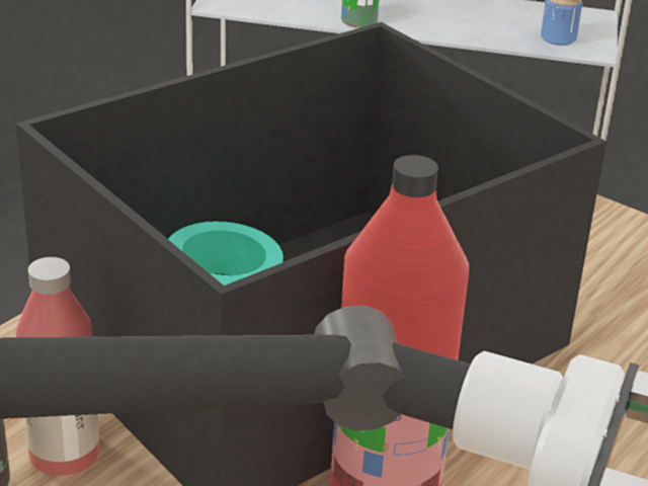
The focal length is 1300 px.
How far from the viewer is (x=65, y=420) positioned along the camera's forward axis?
102.4 centimetres

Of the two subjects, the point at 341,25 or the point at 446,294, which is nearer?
the point at 446,294

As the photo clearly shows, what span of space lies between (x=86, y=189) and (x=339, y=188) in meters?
0.404

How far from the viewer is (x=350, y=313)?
0.814m

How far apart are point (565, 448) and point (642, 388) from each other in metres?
0.091

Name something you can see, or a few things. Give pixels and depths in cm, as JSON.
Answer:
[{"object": "bottle", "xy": [422, 311], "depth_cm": 88.5}]

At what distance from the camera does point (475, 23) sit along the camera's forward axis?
8.543 ft

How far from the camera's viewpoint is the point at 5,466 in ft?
3.314

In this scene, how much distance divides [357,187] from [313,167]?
0.077m

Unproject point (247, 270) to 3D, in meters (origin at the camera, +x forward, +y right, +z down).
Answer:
(1.221, -0.072, 0.026)

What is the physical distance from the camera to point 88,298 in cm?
108.2

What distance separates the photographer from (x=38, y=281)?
3.178ft

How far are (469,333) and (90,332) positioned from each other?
1.057 ft

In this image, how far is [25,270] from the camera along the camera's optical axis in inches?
93.21

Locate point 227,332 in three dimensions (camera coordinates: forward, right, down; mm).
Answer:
(917, -68, 63)

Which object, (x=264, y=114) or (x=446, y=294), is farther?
(x=264, y=114)

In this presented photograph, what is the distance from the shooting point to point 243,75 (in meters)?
1.211
